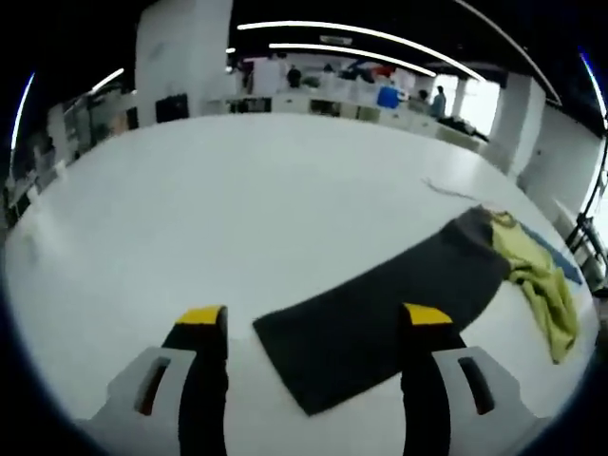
the spot at x=355, y=213 camera depth (centimetres) ... 26
the spot at x=445, y=156 distance to camera (centimetres) ... 59
the spot at x=210, y=79 range from camera (centimetres) ... 182
